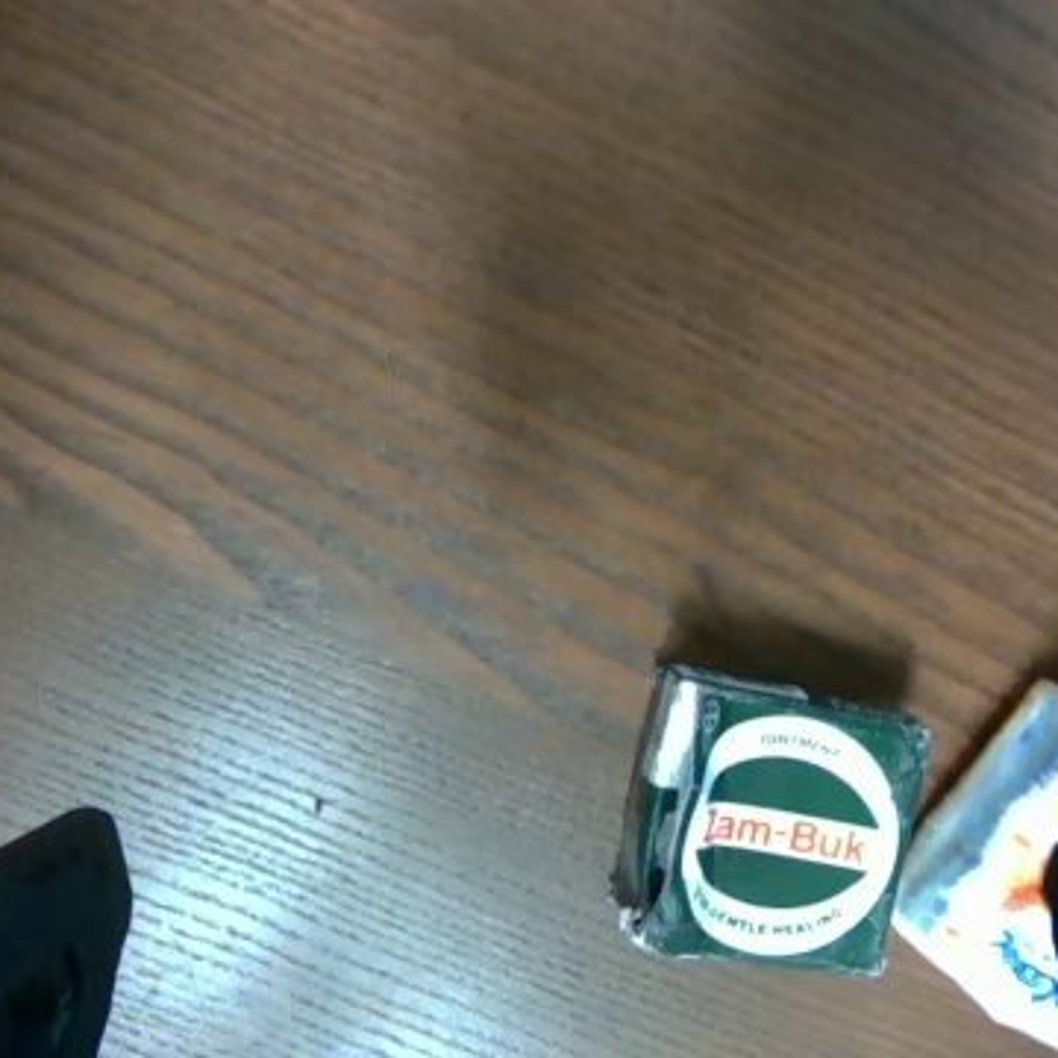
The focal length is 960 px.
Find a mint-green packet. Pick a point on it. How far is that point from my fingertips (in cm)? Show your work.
Where the fingertips would meet: at (571, 868), depth ≈ 9.5 cm
Mint-green packet: at (780, 777), depth ≈ 21.7 cm
Forward = object depth - fingertip depth = 21.7 - 9.5 = 12.2 cm
Right of the fingertips ≈ 4.6 cm
Down from the fingertips ≈ 2.3 cm
Straight-line distance = √(forward² + right² + down²) = √(12.2² + 4.6² + 2.3²) = 13.2 cm
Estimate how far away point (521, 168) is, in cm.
23.3
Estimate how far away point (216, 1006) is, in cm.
23.7
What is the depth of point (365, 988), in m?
0.239
